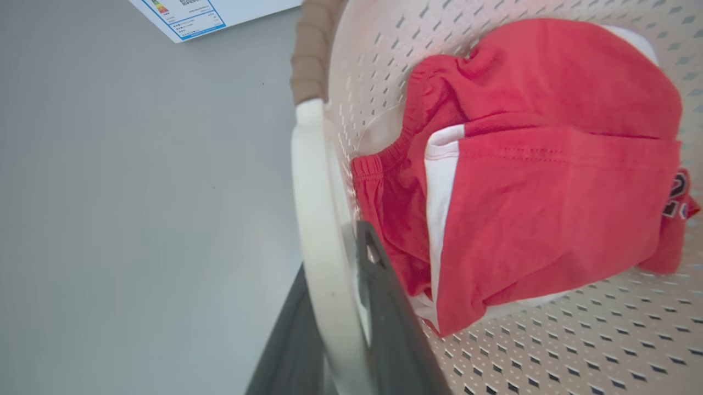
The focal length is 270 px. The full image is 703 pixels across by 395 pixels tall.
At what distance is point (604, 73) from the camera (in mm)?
148

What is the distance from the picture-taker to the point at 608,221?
0.15 metres

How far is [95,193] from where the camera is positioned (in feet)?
0.83

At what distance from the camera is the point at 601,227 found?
5.76 inches
